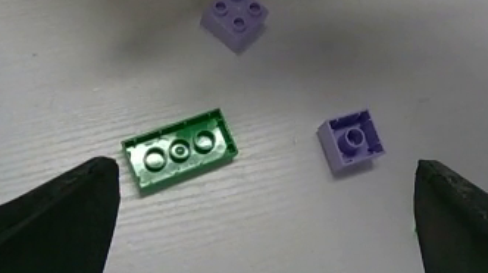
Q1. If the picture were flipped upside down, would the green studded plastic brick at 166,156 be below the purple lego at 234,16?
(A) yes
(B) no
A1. B

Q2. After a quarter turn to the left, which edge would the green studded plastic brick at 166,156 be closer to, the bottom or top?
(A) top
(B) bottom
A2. B

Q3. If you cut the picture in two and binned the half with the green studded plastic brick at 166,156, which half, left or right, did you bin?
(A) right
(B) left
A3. B

